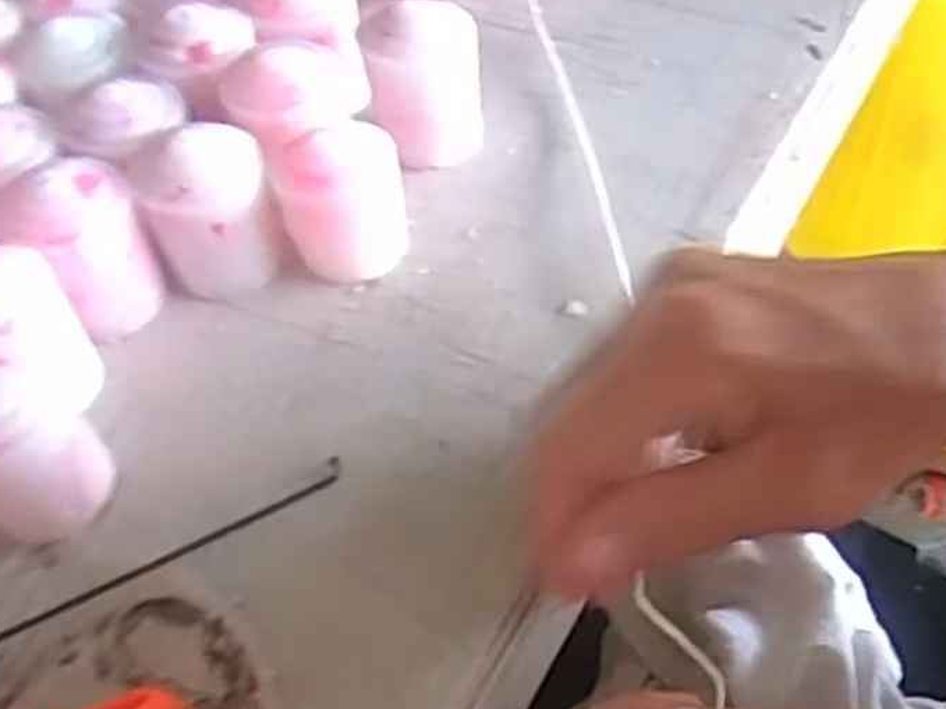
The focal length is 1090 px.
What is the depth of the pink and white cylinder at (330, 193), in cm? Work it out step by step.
Opposite edges: (343, 121), (343, 286)
Real size: about 5.1 cm
Size in the image = 286 - 121 = 165 px
Distance from the camera = focal length * real size / size in the image = 1090 * 5.1 / 165 = 33.7 cm
